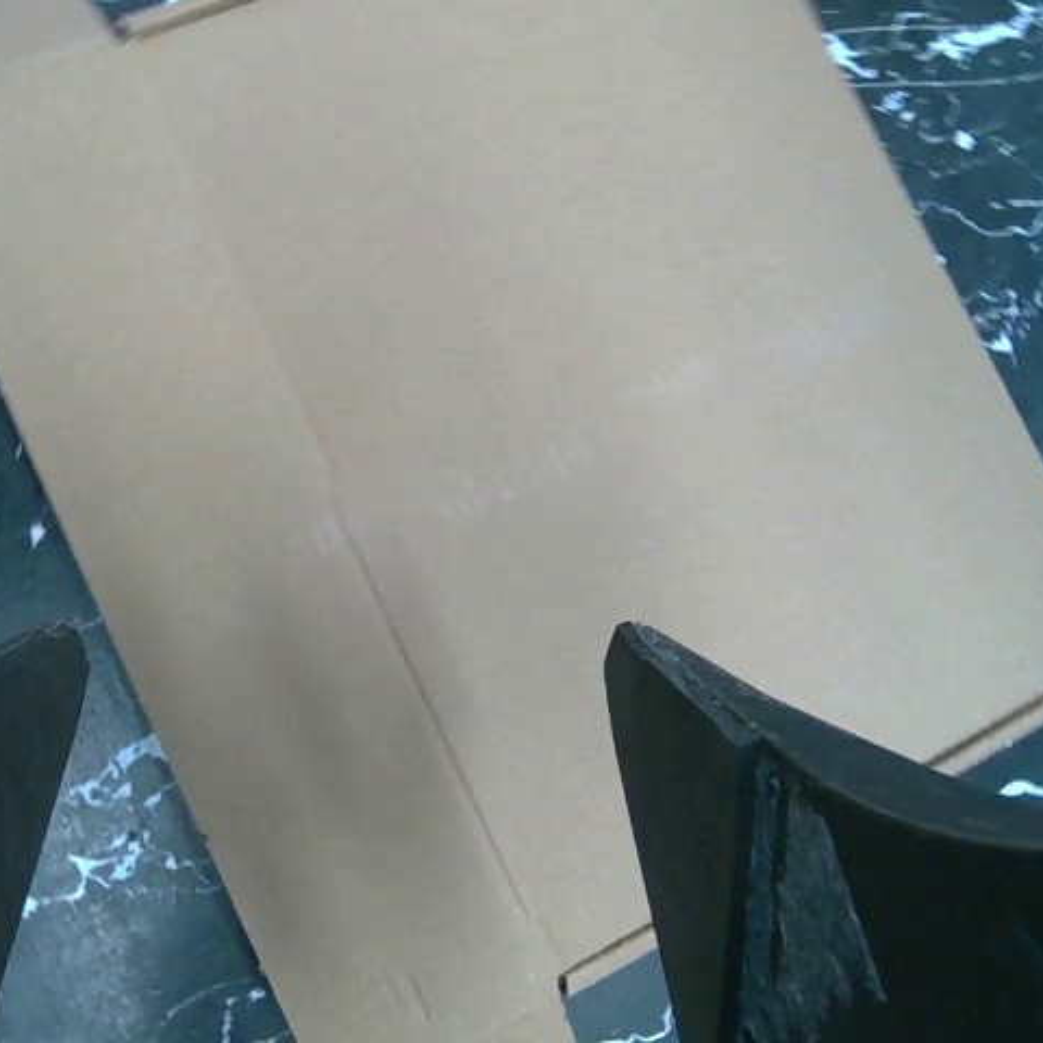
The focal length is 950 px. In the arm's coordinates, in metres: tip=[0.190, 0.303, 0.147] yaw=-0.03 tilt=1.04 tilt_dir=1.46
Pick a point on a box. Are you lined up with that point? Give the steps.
Box: at (492, 363)
Where the gripper would land if lowered vertically: (311, 656)
Offset right in the image ≈ 0.045 m
Offset up in the image ≈ 0.071 m
Image right, in the arm's axes = (cos(yaw), sin(yaw)) = (cos(-0.03), sin(-0.03)) = (1.000, -0.030)
Image up, in the arm's axes = (-sin(yaw), cos(yaw)) = (0.030, 1.000)
Move = offset right × image right + offset up × image up = 0.045 × (1.000, -0.030) + 0.071 × (0.030, 1.000) = (0.047, 0.070) m
Target = tip + move = (0.190, 0.303) + (0.047, 0.070) = (0.237, 0.373) m
Distance to move = √(0.047² + 0.070²) = 0.084 m
Lined up (within 0.02 m)? 0.084 ≥ 0.02, so no
